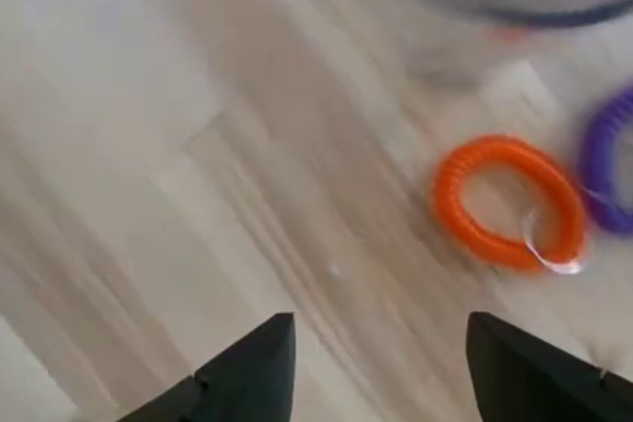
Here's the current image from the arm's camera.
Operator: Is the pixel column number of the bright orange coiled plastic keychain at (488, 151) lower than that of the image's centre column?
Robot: no
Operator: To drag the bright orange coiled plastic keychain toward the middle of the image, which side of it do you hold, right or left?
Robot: left
